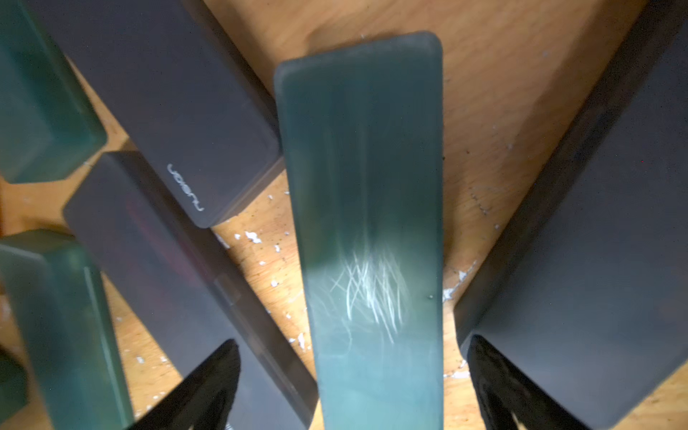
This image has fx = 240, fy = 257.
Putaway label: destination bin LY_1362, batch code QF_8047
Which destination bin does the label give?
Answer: LY_1362
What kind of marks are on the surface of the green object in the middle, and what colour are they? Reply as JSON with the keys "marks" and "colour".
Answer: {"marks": "scratches", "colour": "white"}
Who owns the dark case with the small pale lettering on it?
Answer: Can't tell from the photo.
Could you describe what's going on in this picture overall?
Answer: Several smooth, rectangular green and dark grey or black blocks or cases lie scattered at different angles on a worn wooden surface. Two dark gripper fingertips reach in from the bottom edge, on either side of a green one. The wood has pale flecks and chipped spots on it.
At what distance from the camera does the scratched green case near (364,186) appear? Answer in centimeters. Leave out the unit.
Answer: 10.2
